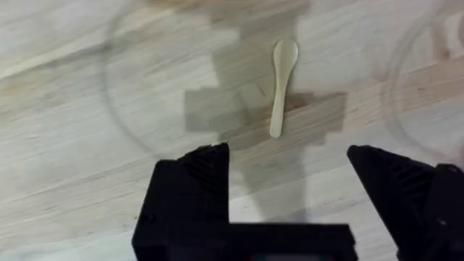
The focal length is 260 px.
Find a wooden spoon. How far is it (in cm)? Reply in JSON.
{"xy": [286, 51], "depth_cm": 28.5}
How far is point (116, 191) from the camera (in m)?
0.33
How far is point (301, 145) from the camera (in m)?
0.32
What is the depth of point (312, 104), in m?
0.30
